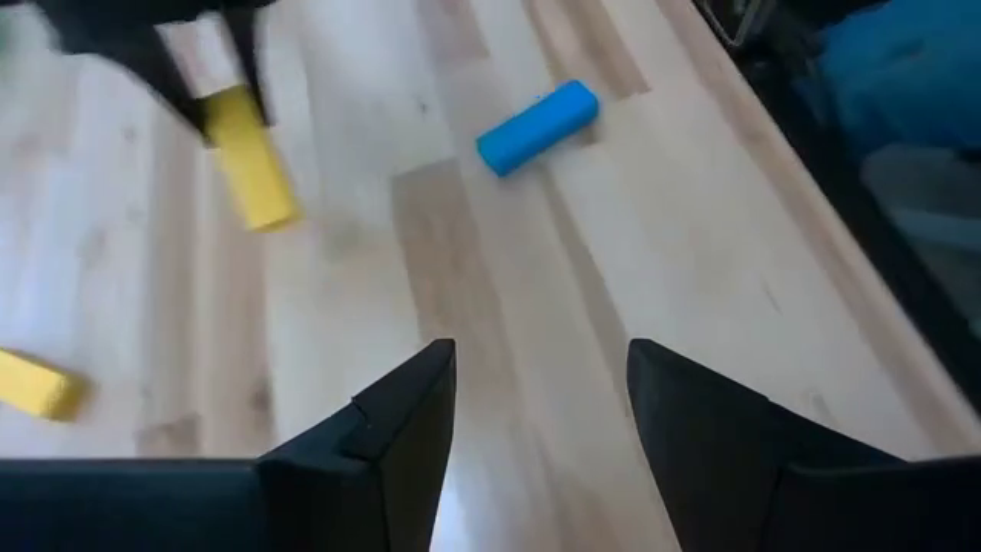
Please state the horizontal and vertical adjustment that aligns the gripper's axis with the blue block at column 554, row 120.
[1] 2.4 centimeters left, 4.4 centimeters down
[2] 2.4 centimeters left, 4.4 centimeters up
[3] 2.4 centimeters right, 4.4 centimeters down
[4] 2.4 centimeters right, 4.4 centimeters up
[4]
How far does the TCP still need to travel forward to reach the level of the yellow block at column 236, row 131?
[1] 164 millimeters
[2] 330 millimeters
[1]
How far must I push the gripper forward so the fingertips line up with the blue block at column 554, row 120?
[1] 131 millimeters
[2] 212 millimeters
[2]
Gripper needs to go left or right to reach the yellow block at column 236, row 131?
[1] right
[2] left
[2]
